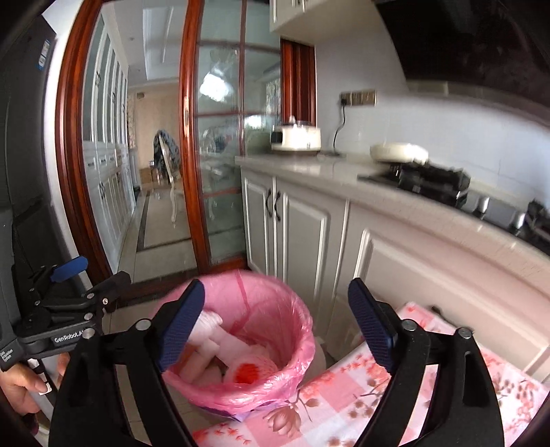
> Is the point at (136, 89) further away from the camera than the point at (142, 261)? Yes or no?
Yes.
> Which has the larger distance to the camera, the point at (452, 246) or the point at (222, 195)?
point at (222, 195)
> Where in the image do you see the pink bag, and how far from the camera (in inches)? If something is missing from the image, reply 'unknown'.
(299, 351), 8.9 in
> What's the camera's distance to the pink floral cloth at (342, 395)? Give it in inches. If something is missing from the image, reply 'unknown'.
8.6
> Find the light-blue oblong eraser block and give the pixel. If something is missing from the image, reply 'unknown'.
unknown
